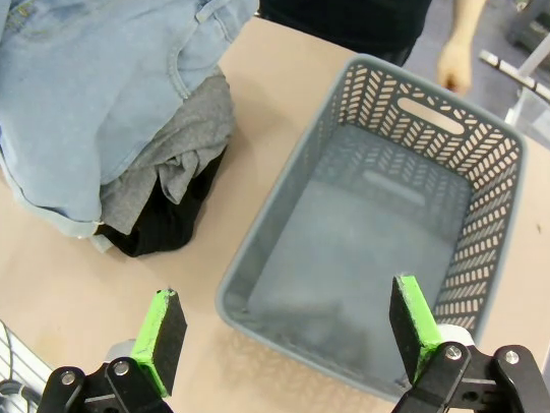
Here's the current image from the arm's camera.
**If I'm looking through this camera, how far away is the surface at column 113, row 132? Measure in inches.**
11.3

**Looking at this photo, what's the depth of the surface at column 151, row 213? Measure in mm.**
397

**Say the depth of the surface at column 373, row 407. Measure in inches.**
14.4

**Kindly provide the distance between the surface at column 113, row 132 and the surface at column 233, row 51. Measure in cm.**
30.6

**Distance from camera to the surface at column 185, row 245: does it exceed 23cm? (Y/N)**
Y.

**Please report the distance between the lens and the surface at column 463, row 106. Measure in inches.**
13.8

